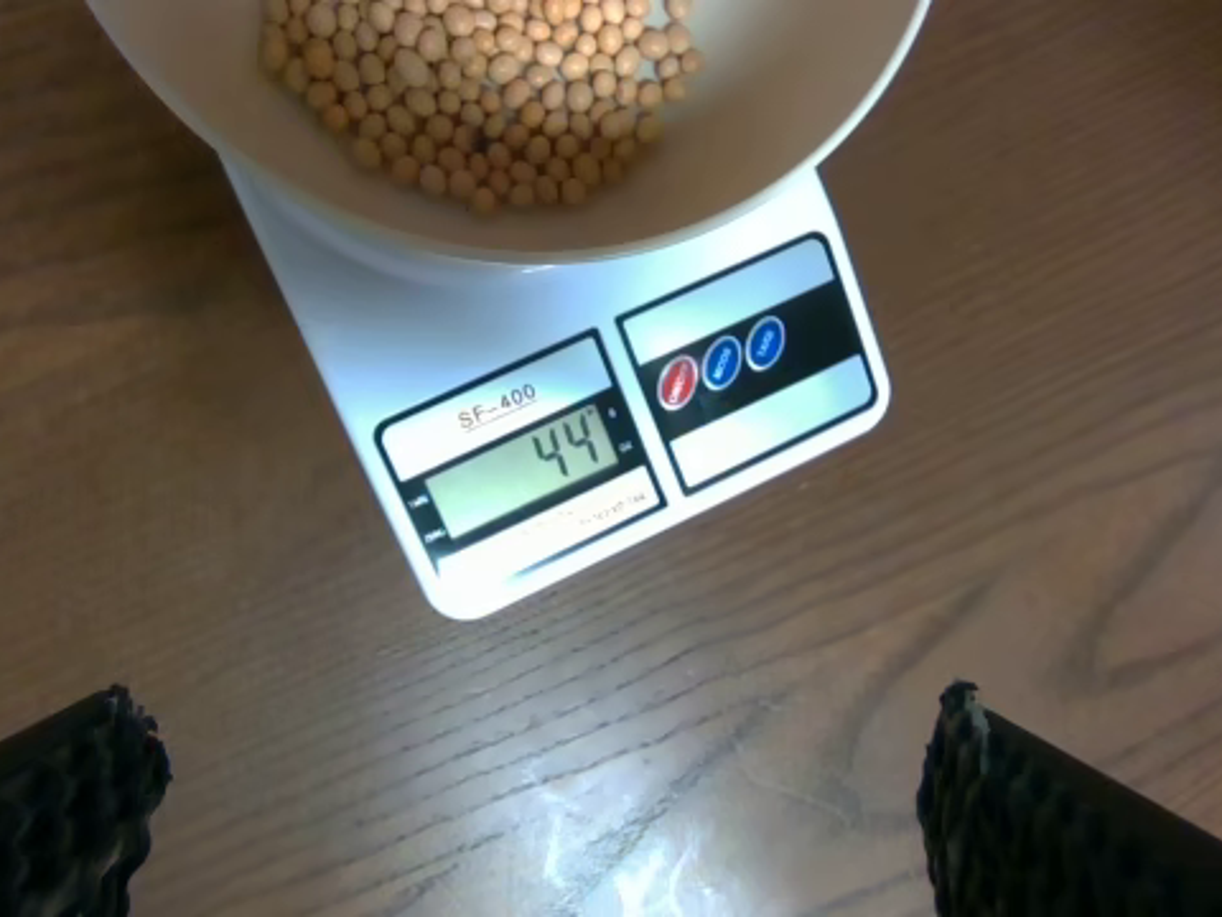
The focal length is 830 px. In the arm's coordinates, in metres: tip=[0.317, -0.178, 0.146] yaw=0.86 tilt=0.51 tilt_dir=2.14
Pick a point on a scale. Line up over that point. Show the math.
Scale: pixel (568, 510)
Spot straight below the gripper: (465, 592)
Gap right in the image ≈ 0.029 m
Gap up in the image ≈ 0.023 m
Image right, in the arm's axes = (cos(yaw), sin(yaw)) = (cos(0.86), sin(0.86)) = (0.652, 0.758)
Image up, in the arm's axes = (-sin(yaw), cos(yaw)) = (-0.758, 0.652)
Move = gap right * image right + gap up * image up = 0.029 * (0.652, 0.758) + 0.023 * (-0.758, 0.652) = (0.001, 0.037) m
Target = tip + move = (0.317, -0.178) + (0.001, 0.037) = (0.318, -0.141) m
Length of the move = sqrt(0.001^2 + 0.037^2) = 0.037 m
Lined up before moving (within 0.02 m)? 0.037 >= 0.02, so no
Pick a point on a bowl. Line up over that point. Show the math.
Bowl: pixel (798, 154)
Spot straight below the gripper: (465, 592)
Gap right in the image ≈ 0.056 m
Gap up in the image ≈ 0.094 m
Image right, in the arm's axes = (cos(yaw), sin(yaw)) = (cos(0.86), sin(0.86)) = (0.652, 0.758)
Image up, in the arm's axes = (-sin(yaw), cos(yaw)) = (-0.758, 0.652)
Move = gap right * image right + gap up * image up = 0.056 * (0.652, 0.758) + 0.094 * (-0.758, 0.652) = (-0.035, 0.104) m
Target = tip + move = (0.317, -0.178) + (-0.035, 0.104) = (0.282, -0.074) m
Length of the move = sqrt((-0.035)^2 + 0.104^2) = 0.110 m
Lined up before moving (within 0.02 m)? 0.110 >= 0.02, so no
